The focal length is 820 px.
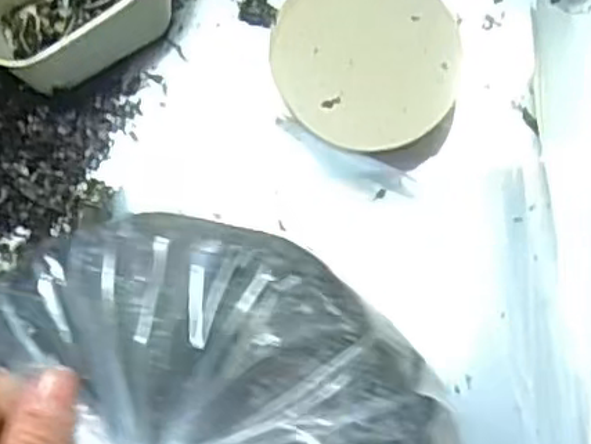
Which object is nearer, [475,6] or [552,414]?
[552,414]

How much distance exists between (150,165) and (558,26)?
1.273ft

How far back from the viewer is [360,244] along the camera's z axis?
0.724 metres

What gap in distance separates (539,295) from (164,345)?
422 millimetres

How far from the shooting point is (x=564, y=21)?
0.726 metres

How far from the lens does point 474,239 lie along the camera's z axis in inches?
27.15

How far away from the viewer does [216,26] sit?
0.769 meters

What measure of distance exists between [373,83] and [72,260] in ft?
1.394

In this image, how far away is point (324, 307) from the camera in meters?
0.301

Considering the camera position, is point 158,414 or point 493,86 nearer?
point 158,414

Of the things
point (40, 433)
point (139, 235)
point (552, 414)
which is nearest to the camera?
point (40, 433)

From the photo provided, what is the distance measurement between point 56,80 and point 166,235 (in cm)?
48.5

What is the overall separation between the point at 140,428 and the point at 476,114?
509 mm

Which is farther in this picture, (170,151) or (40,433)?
(170,151)

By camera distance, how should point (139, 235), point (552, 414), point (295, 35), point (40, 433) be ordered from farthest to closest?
point (295, 35)
point (552, 414)
point (139, 235)
point (40, 433)

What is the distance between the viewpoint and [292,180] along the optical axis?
2.412ft

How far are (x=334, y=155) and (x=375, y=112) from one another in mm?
50

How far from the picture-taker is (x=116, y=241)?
0.314m

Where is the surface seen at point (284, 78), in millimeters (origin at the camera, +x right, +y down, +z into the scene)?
(-9, -122, 707)

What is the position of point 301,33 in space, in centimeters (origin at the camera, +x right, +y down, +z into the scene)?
(0.5, -16.0, 70.9)

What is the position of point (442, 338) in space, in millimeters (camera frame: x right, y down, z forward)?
(126, 100, 700)

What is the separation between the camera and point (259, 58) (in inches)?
29.84

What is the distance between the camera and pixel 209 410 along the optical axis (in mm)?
295
